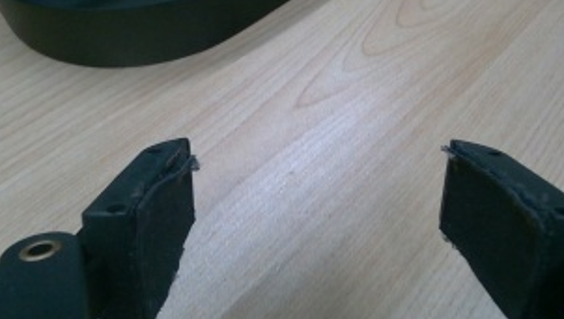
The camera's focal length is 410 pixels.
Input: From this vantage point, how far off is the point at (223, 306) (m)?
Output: ~0.122 m
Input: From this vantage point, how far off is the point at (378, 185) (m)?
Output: ~0.147 m
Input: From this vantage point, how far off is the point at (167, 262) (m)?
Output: ~0.083 m
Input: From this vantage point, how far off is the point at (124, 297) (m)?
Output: ~0.071 m
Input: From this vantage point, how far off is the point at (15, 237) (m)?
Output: ~0.135 m
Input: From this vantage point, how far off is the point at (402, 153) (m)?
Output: ~0.155 m
